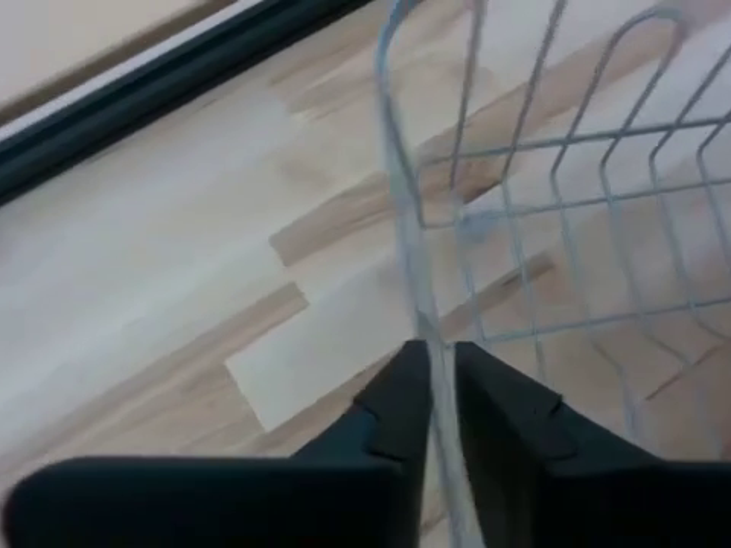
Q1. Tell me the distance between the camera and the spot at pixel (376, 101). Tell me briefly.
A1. Around 11.2 inches.

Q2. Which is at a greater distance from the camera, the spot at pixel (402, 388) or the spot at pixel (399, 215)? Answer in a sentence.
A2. The farther one is the spot at pixel (399, 215).

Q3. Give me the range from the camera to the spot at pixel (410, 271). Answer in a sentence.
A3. I'd say 10.3 inches.

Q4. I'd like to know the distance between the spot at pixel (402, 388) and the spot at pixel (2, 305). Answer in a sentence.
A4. I get 10.7 inches.

